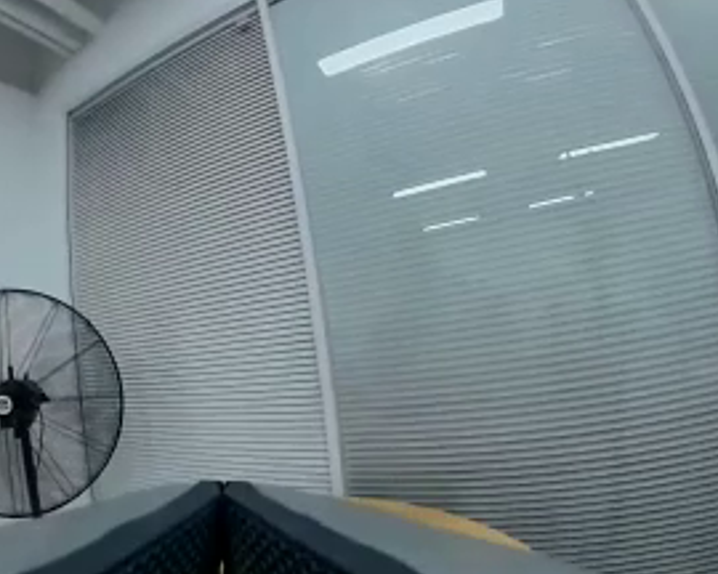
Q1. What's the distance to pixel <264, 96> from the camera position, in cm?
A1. 123.2 cm

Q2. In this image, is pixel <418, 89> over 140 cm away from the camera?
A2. Nope

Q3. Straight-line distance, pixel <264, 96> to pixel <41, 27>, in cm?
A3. 123.4 cm

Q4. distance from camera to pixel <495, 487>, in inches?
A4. 39.8 in

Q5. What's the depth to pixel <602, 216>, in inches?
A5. 39.1 in

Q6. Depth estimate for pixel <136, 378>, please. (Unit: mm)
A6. 1299 mm

